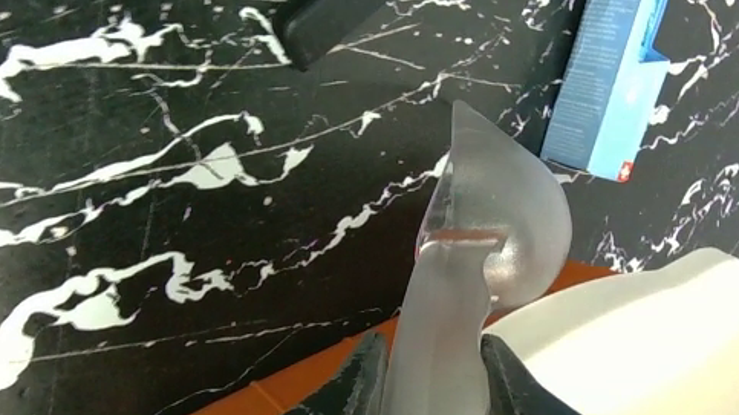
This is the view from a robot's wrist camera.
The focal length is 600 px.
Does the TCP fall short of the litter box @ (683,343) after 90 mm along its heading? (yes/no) No
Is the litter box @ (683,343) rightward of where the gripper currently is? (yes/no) Yes
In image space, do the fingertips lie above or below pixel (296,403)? Above
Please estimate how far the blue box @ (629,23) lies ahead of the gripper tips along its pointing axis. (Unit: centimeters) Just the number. 17.9
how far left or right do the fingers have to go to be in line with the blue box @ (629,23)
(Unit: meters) right by 0.087
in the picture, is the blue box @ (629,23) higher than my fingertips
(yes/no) Yes
